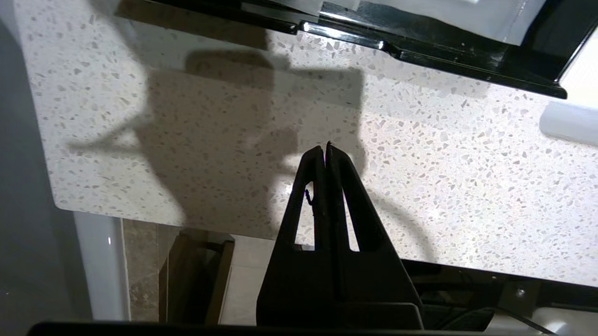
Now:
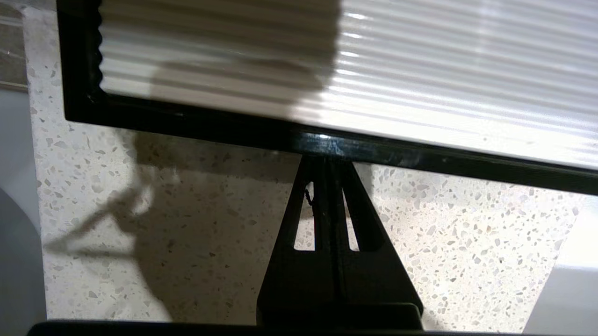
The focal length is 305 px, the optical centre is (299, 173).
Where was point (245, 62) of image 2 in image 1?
out of view
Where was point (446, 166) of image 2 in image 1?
moved
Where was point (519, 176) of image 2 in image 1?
moved
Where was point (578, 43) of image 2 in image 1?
out of view
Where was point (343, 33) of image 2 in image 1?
out of view
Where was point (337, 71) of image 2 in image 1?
out of view
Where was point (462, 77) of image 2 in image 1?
out of view
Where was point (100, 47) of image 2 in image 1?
out of view
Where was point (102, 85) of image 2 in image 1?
out of view
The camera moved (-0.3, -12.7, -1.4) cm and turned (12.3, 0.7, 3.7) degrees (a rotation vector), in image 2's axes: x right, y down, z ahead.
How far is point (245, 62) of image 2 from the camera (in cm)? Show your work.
Match in image 1: out of view, so can't triangulate
Depth by eye ≈ 8.6 cm
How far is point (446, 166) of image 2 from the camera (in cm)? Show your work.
Match in image 1: it moved, so can't triangulate
Depth by eye ≈ 9.9 cm
